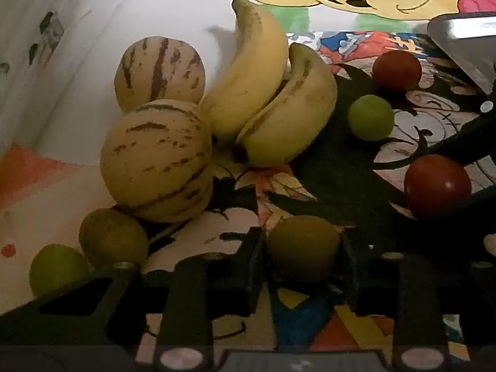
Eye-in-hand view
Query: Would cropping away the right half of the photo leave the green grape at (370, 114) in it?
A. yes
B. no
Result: B. no
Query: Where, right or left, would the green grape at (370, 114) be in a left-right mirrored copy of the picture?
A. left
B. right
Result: A. left
